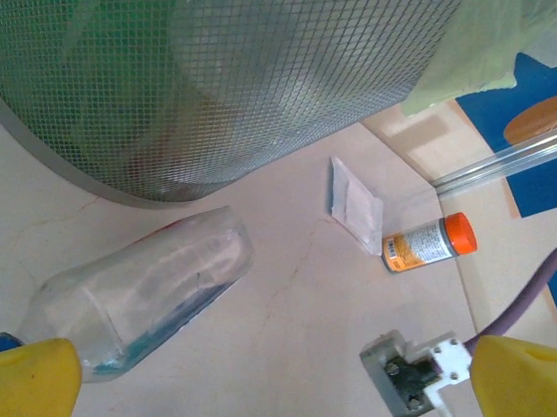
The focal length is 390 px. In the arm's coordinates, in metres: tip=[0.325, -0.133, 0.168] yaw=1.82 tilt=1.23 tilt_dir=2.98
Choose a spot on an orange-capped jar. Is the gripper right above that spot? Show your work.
Orange-capped jar: pixel (444, 238)
Going straight down, the gripper lands at: (27, 414)
Error right in the image ≈ 0.372 m
Error up in the image ≈ 0.215 m
Image right, in the arm's axes = (cos(yaw), sin(yaw)) = (cos(1.82), sin(1.82)) = (-0.247, 0.969)
Image up, in the arm's axes = (-sin(yaw), cos(yaw)) = (-0.969, -0.247)
Move = error right × image right + error up × image up = 0.372 × (-0.247, 0.969) + 0.215 × (-0.969, -0.247) = (-0.300, 0.307) m
Target = tip + move = (0.325, -0.133) + (-0.300, 0.307) = (0.025, 0.174) m
Distance to move = √((-0.300)² + 0.307²) = 0.429 m
Lined up (within 0.02 m)? 0.429 ≥ 0.02, so no
